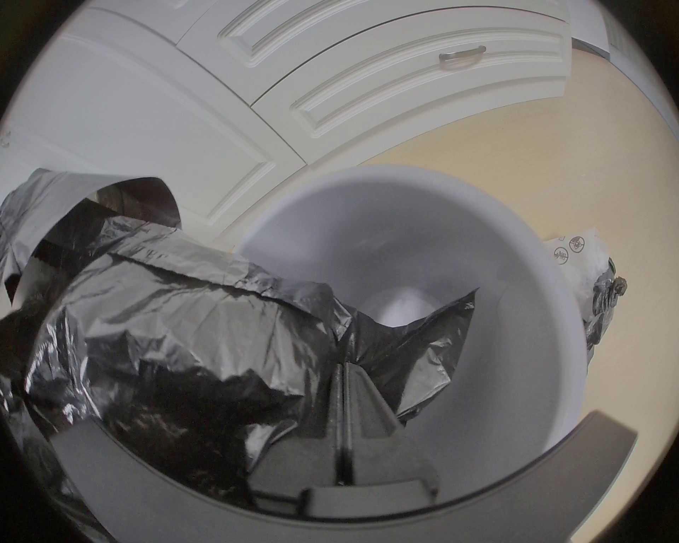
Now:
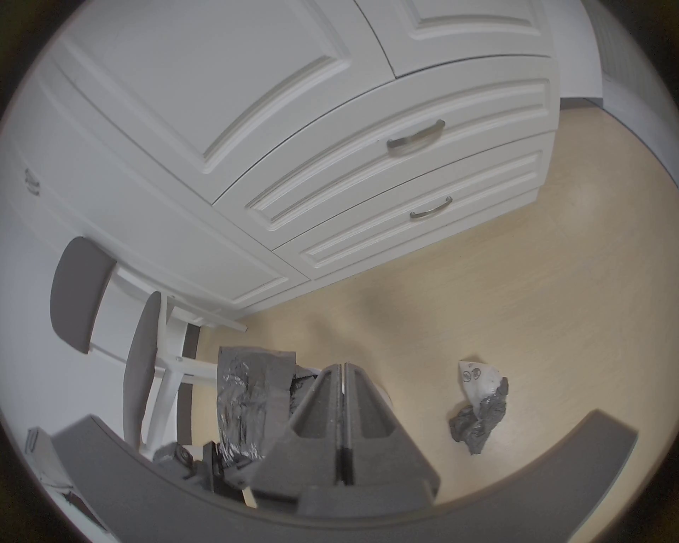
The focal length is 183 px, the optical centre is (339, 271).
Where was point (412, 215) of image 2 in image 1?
[442, 58]
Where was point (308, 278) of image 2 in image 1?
[303, 162]
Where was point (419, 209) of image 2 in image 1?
[451, 50]
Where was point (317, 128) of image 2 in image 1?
out of view
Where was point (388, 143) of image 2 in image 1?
out of view
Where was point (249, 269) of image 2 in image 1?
[221, 148]
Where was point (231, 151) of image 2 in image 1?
out of view
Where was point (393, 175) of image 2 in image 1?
[415, 0]
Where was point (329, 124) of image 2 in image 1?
out of view
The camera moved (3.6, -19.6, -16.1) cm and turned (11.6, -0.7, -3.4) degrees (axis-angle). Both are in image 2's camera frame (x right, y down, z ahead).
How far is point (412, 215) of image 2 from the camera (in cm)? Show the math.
In image 1: (442, 58)
Lens distortion: too large to triangulate
Estimated depth ~ 39.9 cm
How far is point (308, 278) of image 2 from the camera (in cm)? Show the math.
In image 1: (303, 162)
Lens distortion: too large to triangulate
Estimated depth ~ 58.3 cm
